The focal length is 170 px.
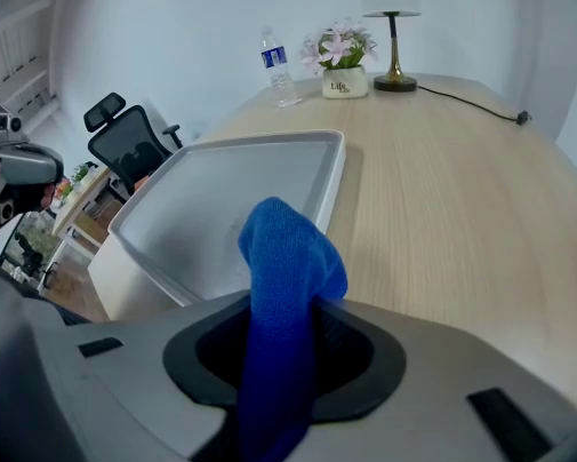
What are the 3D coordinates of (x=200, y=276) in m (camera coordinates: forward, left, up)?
(0.159, 0.085, -0.046)

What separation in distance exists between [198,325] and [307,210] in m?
0.130

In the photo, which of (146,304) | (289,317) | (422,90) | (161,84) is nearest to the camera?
(289,317)

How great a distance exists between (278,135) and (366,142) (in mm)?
142

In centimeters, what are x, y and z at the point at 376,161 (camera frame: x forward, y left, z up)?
(20.2, -11.7, 8.9)

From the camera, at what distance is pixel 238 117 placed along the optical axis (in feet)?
1.561

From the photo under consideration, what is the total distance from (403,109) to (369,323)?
41.2cm

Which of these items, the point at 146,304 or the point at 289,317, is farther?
the point at 146,304

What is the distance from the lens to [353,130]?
0.258 metres

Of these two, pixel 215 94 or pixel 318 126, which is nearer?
pixel 318 126

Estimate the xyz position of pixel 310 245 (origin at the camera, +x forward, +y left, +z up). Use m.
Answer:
(0.103, -0.013, -0.009)

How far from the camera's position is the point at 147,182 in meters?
0.304

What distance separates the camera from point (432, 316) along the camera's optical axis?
0.328 feet

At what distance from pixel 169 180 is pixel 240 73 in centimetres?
80.7

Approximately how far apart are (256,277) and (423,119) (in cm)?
38.1

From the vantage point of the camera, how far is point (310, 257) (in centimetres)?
9.9

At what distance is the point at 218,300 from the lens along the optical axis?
89 millimetres

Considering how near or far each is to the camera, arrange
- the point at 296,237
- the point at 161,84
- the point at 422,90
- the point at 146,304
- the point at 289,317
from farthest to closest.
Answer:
the point at 161,84 > the point at 422,90 > the point at 146,304 > the point at 296,237 > the point at 289,317

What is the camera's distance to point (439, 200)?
14.6 centimetres

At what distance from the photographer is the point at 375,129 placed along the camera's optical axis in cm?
24.5

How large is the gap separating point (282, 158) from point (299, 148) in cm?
3.2

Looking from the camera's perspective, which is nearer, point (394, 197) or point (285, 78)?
point (394, 197)

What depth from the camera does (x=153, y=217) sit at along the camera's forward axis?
9.54 inches
